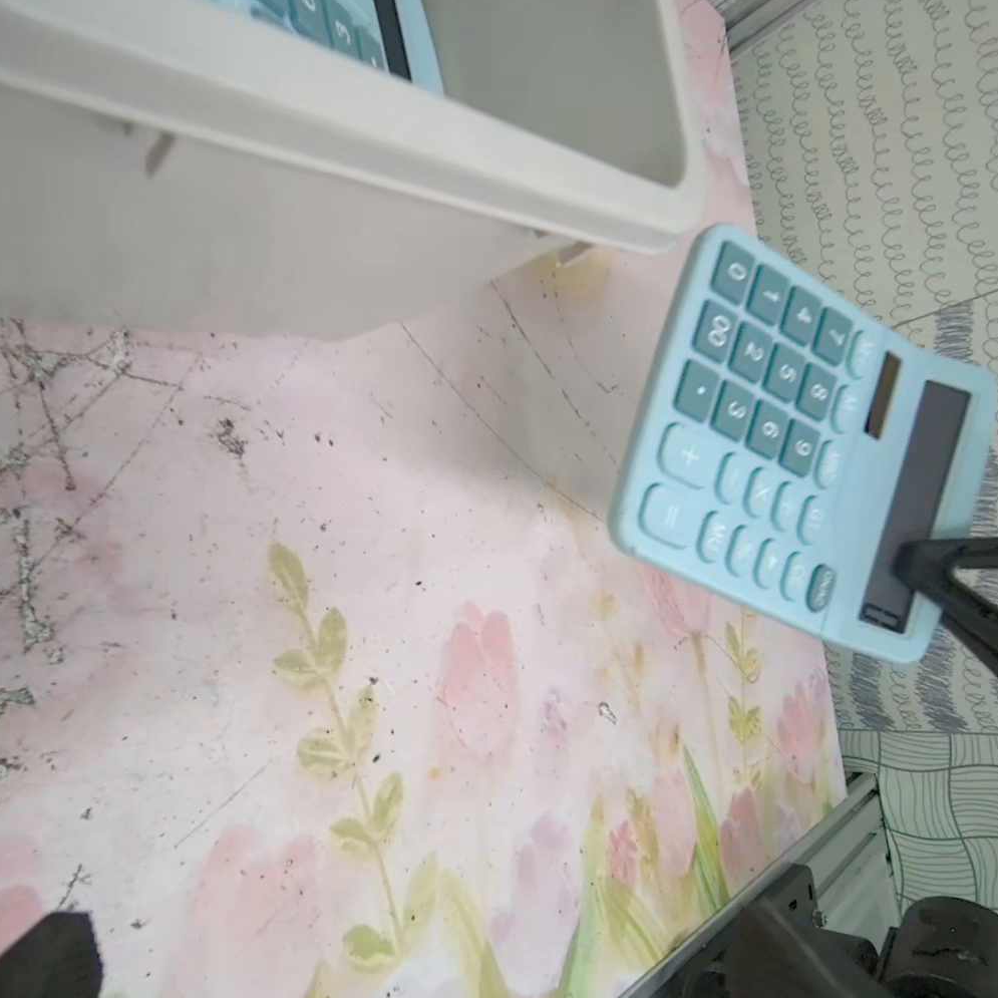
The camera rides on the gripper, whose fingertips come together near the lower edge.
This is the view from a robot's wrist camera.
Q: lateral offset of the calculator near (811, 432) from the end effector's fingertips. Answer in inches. Right: 6 in
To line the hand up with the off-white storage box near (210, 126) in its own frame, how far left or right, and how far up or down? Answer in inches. Left: 1 in; up: 4 in
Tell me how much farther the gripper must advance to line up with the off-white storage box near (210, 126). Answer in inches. Roughly 2 in
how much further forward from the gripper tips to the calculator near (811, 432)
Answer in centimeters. Roughly 18 cm
